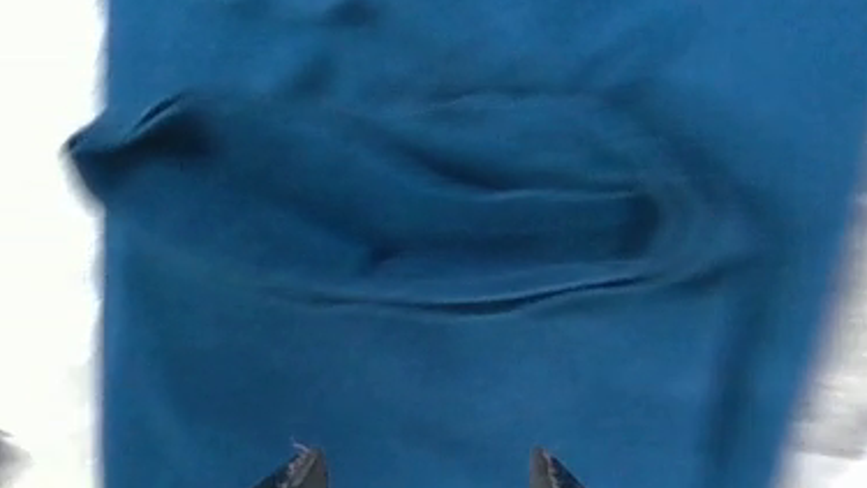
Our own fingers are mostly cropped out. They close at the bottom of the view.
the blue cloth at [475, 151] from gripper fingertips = 123 millimeters
